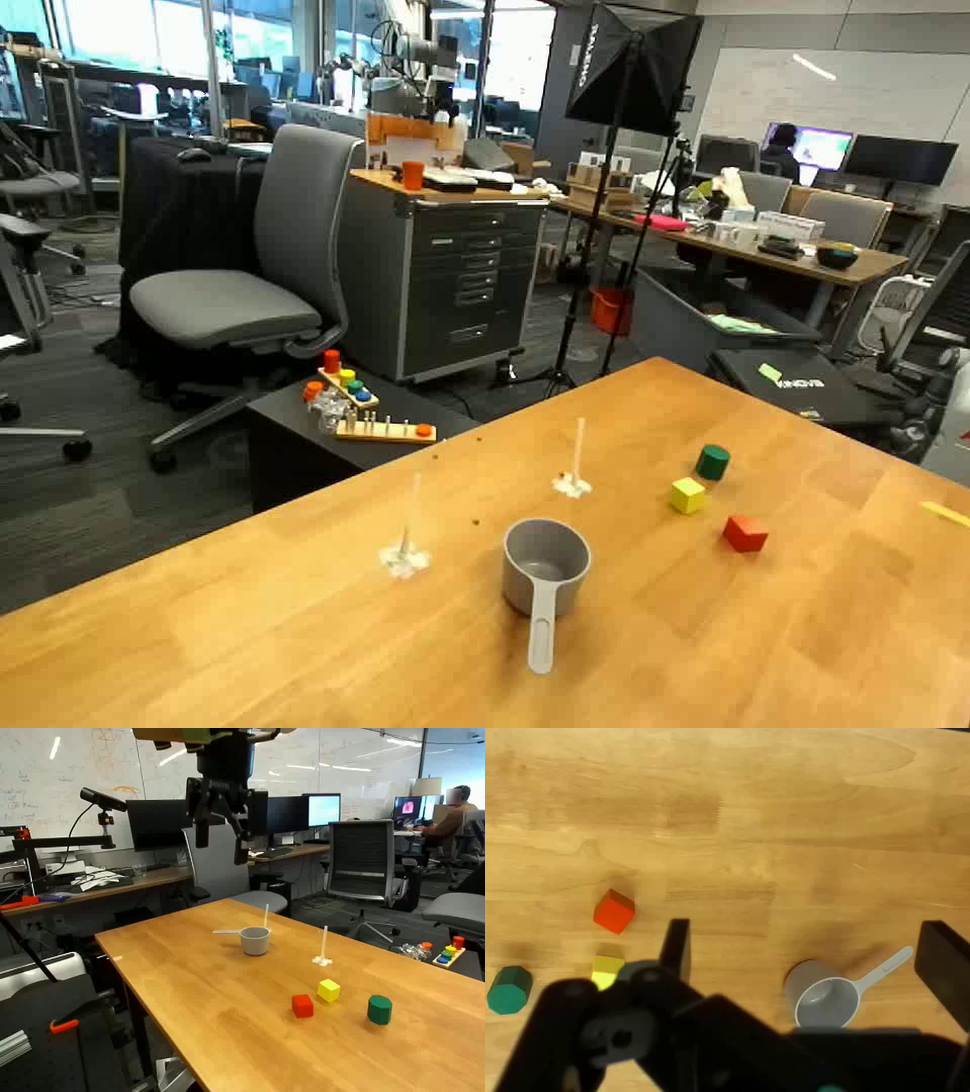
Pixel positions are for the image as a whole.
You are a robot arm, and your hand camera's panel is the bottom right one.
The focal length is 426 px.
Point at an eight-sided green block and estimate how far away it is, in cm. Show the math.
Pixel: (509, 990)
Edges: (492, 982), (527, 999)
Size in pixels = √((527 − 492)² + (999 − 982)²) = 39 px
Real size ≈ 3.9 cm
Distance = focal length × real size ÷ size in pixels = 426 × 3.9 ÷ 39 = 42.6 cm
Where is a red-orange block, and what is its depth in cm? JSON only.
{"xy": [613, 912], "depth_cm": 44.9}
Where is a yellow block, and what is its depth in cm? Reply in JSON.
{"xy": [604, 968], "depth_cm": 47.6}
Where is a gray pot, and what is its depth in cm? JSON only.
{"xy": [806, 979], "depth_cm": 53.1}
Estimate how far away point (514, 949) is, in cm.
46.8
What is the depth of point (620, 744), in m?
0.419
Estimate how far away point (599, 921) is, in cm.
45.0
